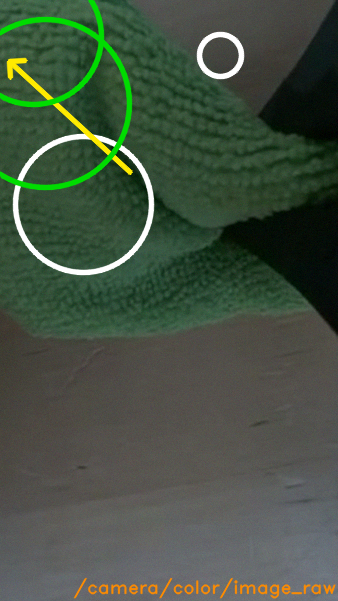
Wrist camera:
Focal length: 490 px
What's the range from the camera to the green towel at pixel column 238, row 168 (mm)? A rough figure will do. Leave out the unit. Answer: 74
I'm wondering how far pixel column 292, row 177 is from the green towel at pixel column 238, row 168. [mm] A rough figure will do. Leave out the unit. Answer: 8
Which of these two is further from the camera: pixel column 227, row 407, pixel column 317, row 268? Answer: pixel column 227, row 407
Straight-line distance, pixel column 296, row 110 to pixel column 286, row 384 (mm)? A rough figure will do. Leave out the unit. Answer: 67
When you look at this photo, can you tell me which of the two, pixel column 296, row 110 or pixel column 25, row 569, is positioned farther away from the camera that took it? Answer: pixel column 25, row 569
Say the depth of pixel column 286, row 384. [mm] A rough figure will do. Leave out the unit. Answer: 116
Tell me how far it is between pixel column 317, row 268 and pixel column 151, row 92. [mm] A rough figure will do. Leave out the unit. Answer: 38
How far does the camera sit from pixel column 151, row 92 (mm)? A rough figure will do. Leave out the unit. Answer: 74
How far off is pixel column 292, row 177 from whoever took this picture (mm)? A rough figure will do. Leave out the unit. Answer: 73
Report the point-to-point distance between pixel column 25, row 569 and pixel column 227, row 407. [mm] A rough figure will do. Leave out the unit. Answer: 65
